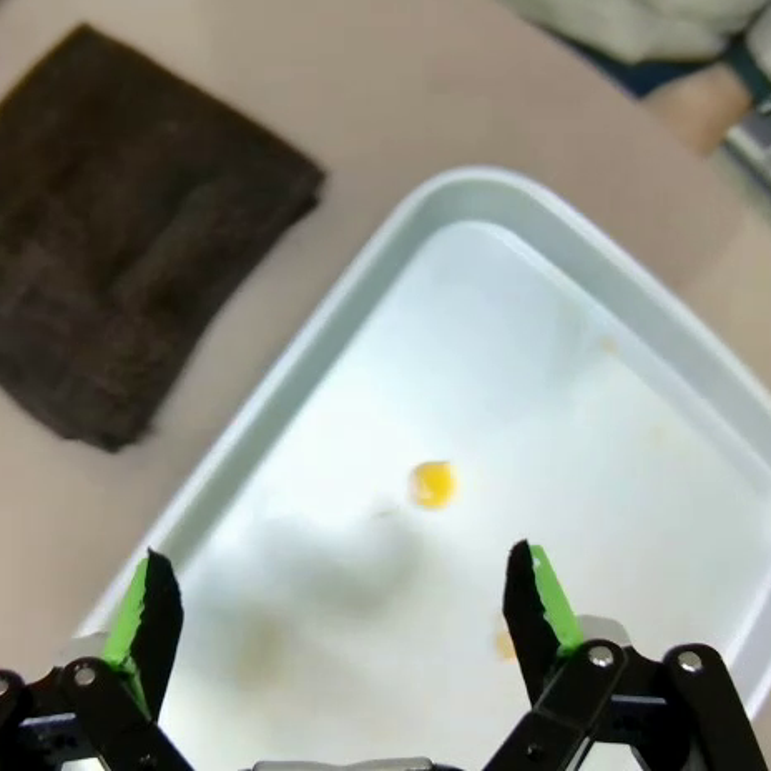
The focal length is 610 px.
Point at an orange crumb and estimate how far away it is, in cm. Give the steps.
Pixel: (434, 482)
Edge pixels: (434, 462), (434, 509)
Size in the image = 509 - 462 = 47 px
True size ~ 2.0 cm
Depth = focal length * true size / size in the image = 610 * 2.0 / 47 = 26.0 cm
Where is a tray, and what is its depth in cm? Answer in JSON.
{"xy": [716, 406], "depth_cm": 27.1}
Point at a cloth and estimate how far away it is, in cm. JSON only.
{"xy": [102, 233], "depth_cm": 24.8}
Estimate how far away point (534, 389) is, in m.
0.265
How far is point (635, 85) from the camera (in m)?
0.354
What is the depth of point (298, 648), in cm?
23.8
